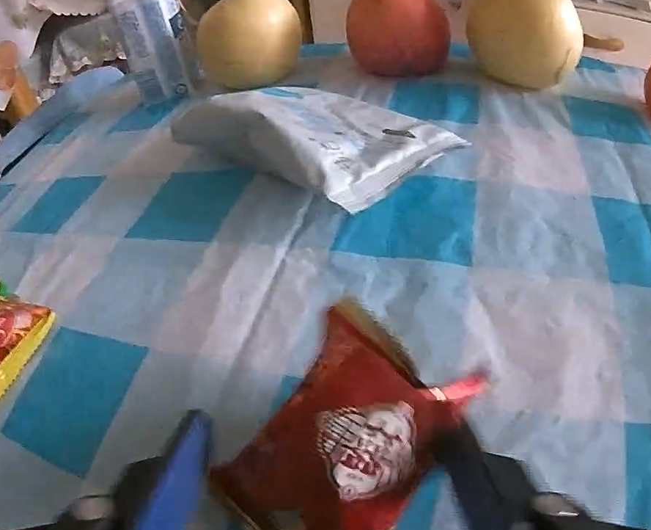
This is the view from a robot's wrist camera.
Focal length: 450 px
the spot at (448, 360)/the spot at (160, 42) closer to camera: The spot at (448, 360).
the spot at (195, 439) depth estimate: 10.0 cm.
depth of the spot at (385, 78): 29.4 cm.
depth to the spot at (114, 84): 42.5 cm.
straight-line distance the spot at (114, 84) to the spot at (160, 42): 15.8 cm.
